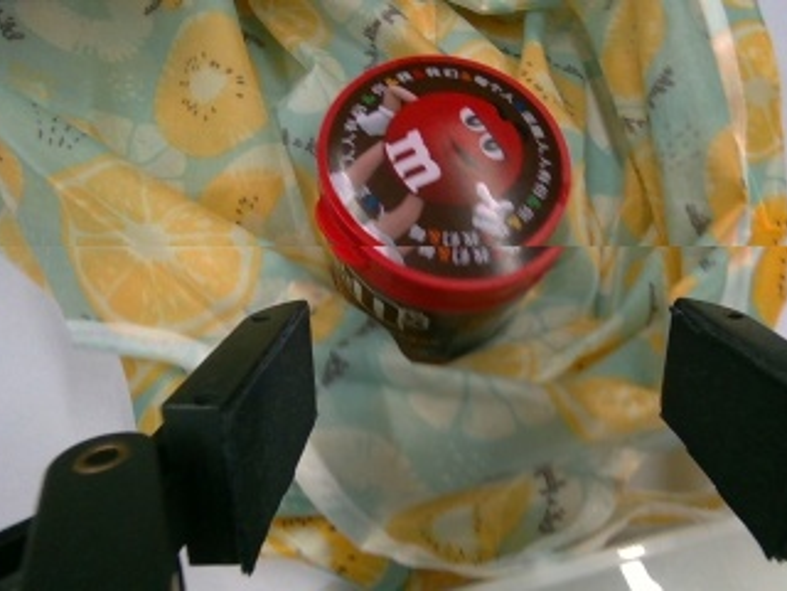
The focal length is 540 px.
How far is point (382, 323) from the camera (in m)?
0.14
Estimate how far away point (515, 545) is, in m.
0.14
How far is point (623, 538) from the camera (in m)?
0.14
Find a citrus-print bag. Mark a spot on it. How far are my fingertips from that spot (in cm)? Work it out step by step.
Where the fingertips would meet: pixel (484, 326), depth ~ 11.2 cm
Citrus-print bag: pixel (121, 116), depth ~ 17.9 cm
Forward = object depth - fingertip depth = 17.9 - 11.2 = 6.7 cm
Right of the fingertips ~ -11.6 cm
Down from the fingertips ~ -6.6 cm
Straight-line distance = sqrt(forward**2 + right**2 + down**2) = sqrt(6.7**2 + (-11.6)**2 + (-6.6)**2) = 14.9 cm
